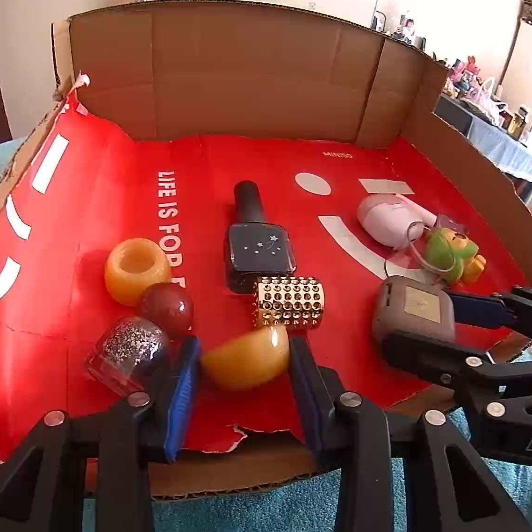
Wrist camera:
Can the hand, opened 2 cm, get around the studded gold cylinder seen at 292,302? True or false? False.
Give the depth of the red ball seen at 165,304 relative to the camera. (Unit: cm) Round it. 12 cm.
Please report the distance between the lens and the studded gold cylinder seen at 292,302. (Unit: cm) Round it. 13 cm.
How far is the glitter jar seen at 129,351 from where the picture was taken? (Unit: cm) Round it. 10 cm.
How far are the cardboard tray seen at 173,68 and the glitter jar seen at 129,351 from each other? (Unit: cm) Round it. 22 cm.
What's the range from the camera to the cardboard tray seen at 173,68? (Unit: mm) 193 mm.
